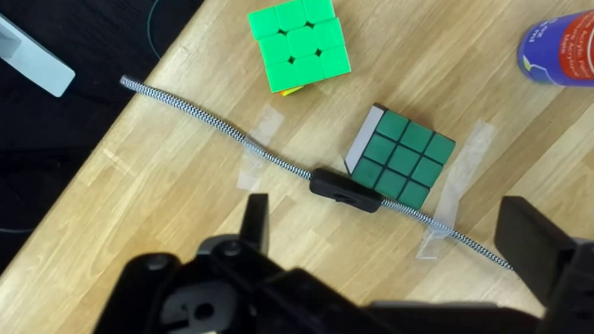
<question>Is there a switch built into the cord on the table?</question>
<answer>Yes, the cord has a black inline switch.</answer>
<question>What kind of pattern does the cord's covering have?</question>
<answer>It has a black-and-white woven pattern.</answer>
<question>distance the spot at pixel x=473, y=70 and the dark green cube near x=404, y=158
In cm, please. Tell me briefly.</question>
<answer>~10.5 centimetres</answer>
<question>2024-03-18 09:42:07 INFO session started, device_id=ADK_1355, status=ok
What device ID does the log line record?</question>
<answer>ADK_1355</answer>
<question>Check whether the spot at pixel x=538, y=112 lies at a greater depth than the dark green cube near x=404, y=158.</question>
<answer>Yes.</answer>
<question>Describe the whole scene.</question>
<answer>Two puzzle cubes with green faces sit on a light wooden table, with a patterned cord and a black inline switch running diagonally across it. Strips of translucent tape are stuck over the cord, and part of a blue and red container shows at the right edge. Black gripper parts fill the bottom of the view, and a dark area lies beyond the table's edge at the left.</answer>
